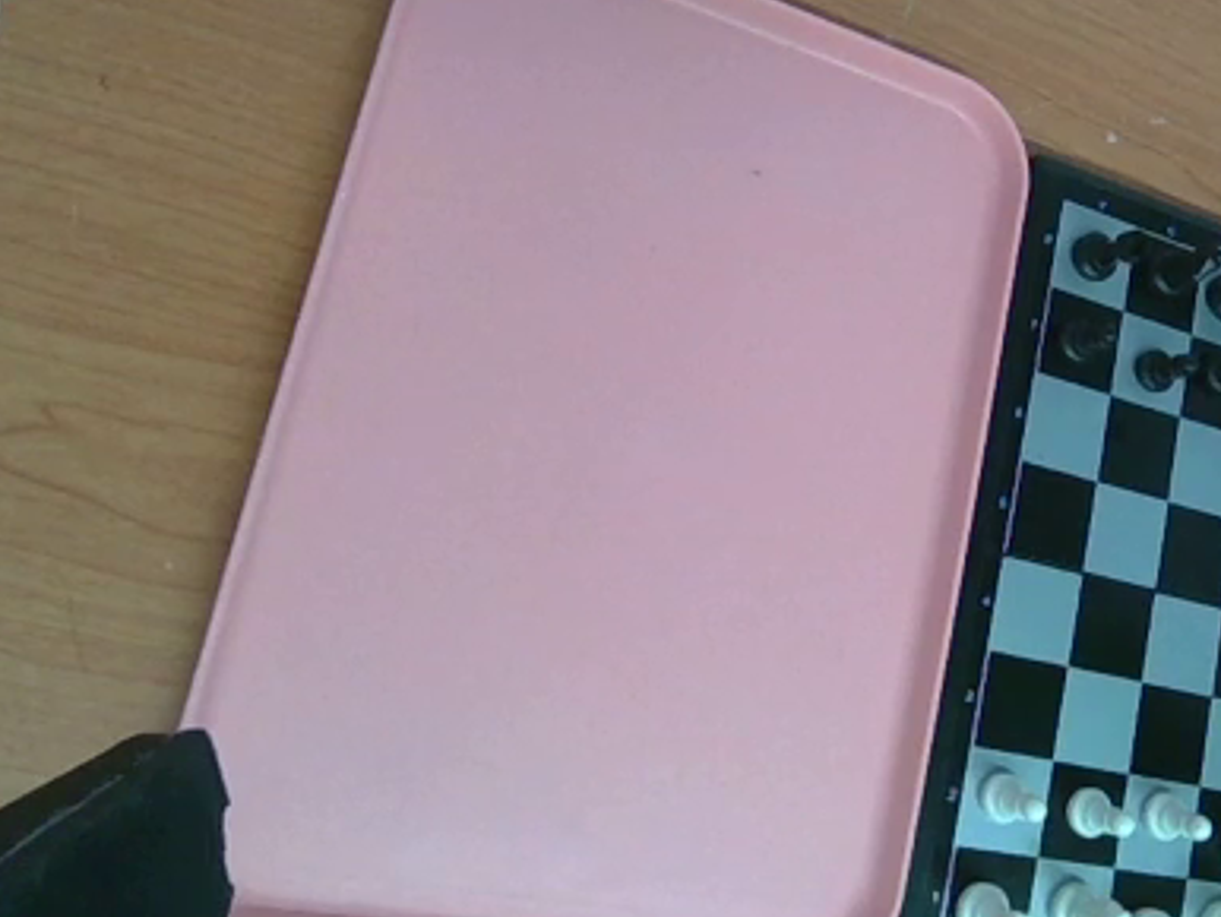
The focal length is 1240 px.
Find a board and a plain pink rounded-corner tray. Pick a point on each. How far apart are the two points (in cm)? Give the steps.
Board: at (1213, 611), depth ≈ 44.6 cm
Plain pink rounded-corner tray: at (564, 690), depth ≈ 36.5 cm
Gap across the image ≈ 22.0 cm
Depth gap = 44.6 - 36.5 = 8.1 cm
Straight-line distance = sqrt(gap across the image^2 + depth gap^2) = sqrt(22.0^2 + 8.1^2) = 23.4 cm
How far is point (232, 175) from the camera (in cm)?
34.7
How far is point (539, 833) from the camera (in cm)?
35.7
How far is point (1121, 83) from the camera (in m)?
0.477
